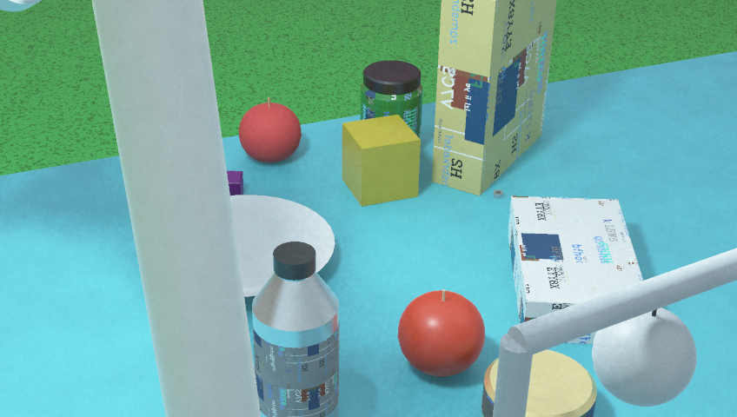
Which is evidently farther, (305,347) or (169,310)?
(305,347)

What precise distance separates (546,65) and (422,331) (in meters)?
0.459

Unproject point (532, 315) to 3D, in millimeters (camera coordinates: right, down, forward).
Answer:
(136, 89, 896)

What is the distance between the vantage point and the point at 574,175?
45.65 inches

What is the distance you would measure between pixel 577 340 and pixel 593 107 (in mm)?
473

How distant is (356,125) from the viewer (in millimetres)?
1104

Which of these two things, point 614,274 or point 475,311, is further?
point 614,274

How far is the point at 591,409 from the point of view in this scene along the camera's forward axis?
798mm

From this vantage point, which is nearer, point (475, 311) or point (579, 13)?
point (475, 311)

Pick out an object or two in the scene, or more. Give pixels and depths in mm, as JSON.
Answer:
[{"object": "ball", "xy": [645, 358], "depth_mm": 433}, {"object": "can", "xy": [549, 387], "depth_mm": 807}]

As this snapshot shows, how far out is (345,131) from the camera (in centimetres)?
110.4

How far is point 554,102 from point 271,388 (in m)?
0.661

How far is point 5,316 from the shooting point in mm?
929

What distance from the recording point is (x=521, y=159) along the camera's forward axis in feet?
3.903

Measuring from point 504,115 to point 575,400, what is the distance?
0.399m

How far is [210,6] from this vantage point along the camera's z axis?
12.281ft

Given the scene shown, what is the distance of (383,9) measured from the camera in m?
3.749

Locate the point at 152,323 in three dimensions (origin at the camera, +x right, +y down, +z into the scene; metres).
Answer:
(-0.092, 0.049, 0.458)
